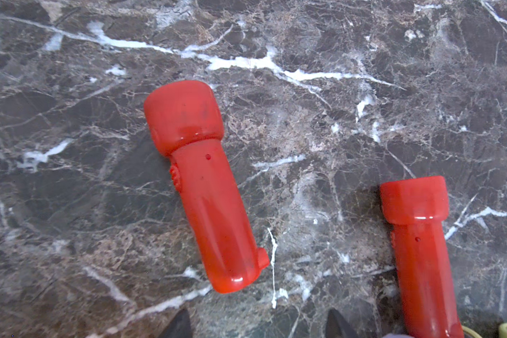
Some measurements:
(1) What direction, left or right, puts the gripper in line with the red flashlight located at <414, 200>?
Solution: The answer is right.
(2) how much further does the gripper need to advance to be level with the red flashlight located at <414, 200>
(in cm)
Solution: 9.2 centimeters forward.
